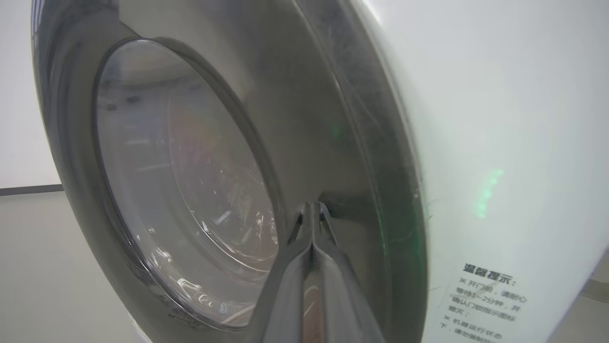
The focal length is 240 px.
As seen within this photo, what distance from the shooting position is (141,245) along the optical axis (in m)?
0.303

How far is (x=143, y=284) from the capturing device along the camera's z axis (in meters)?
0.296

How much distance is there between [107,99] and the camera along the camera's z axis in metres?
0.226

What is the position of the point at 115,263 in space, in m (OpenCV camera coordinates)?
(-0.243, 0.120, 0.292)

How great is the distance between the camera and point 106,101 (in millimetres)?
228

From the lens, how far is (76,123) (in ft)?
0.774

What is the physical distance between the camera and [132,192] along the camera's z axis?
29.0 cm

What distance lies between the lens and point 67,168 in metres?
0.255

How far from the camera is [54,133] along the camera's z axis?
23.6cm

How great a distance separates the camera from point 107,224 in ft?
0.943

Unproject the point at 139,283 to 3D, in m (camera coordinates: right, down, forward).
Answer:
(-0.214, 0.147, 0.295)
